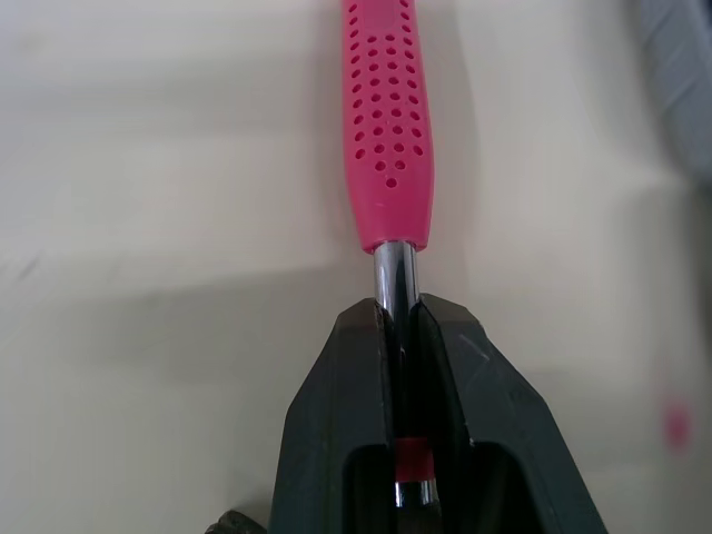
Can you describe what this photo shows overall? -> Black gripper jaws reach in from the bottom over a pale surface, around a shiny metal shaft with a pink handle dotted with small holes. A blurry grey object is at the top right, and a blurry pink spot is at the lower right.
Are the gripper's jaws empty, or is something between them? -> Something is between them
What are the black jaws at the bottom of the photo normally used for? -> They are used to grip and hold objects.
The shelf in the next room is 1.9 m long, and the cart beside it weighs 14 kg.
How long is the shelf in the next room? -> 1.9 m
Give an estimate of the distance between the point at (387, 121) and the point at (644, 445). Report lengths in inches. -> 3.7 inches
